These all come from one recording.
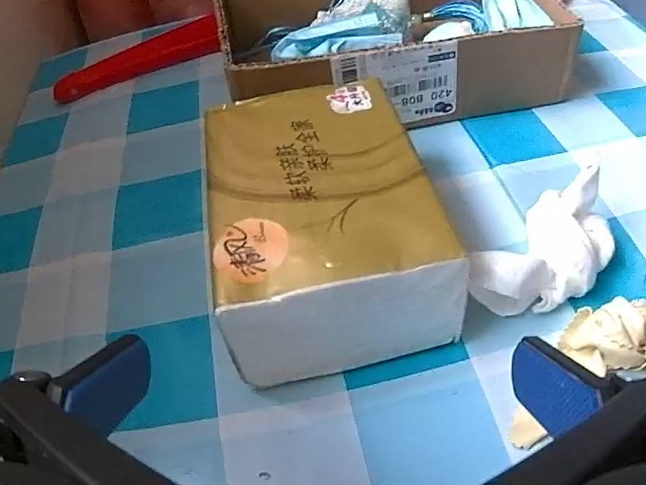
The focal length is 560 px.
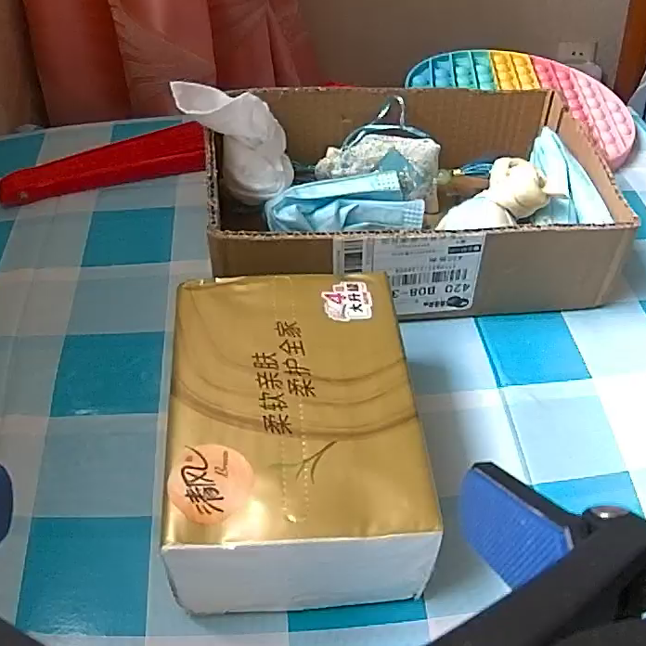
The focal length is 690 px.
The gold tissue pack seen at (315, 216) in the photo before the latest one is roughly 3.6 in across.
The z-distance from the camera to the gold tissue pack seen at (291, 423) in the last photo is 9.8 in.
